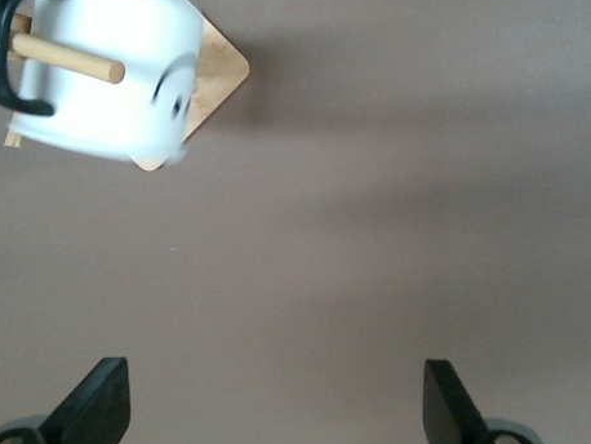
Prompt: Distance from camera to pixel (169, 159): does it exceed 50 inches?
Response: No

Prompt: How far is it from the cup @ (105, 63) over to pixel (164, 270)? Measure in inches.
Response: 15.6

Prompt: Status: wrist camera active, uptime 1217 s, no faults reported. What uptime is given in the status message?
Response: 1217 s

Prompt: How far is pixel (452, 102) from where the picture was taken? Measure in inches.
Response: 20.7

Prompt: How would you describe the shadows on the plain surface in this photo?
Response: The shadows on the surface are soft and diffuse, with blurred edges.

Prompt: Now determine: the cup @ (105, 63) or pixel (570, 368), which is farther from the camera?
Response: pixel (570, 368)

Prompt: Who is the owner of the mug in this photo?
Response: The photo does not show who owns the mug, so I cannot tell.

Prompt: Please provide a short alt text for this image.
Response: A white mug with a dark handle and a simple face design beside a wooden peg stand, with two black gripper fingers at the bottom edge.

